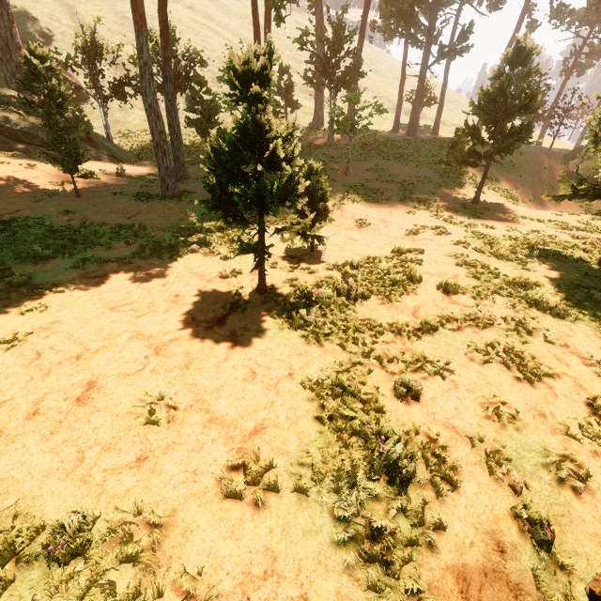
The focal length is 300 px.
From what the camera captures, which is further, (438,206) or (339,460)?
(438,206)

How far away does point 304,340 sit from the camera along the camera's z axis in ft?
24.2

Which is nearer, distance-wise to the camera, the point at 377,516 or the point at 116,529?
the point at 116,529

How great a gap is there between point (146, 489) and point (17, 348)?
462 cm

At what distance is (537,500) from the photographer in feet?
15.1

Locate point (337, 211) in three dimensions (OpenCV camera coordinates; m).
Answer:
(2.23, -5.33, 18.05)

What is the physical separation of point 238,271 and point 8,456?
7.70 m

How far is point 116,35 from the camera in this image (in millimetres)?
40531

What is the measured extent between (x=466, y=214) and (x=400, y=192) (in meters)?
5.31

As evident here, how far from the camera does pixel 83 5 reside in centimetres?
4347

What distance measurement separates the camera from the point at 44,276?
964 cm

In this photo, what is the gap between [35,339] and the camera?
6.46 m

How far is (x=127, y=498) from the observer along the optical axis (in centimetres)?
383

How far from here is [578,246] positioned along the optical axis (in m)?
12.9

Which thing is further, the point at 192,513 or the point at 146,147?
the point at 146,147

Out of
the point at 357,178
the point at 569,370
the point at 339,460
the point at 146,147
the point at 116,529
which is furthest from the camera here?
the point at 146,147

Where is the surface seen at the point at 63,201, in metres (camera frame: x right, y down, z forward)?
(-11.94, -4.99, 15.13)

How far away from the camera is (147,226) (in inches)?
581

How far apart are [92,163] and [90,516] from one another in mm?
25330

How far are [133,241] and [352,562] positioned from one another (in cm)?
1351

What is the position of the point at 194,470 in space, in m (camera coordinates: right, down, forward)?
(-1.52, 2.44, 4.32)

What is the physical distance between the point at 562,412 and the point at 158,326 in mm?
8962

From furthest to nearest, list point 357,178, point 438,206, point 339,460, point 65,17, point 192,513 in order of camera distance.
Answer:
1. point 65,17
2. point 357,178
3. point 438,206
4. point 339,460
5. point 192,513
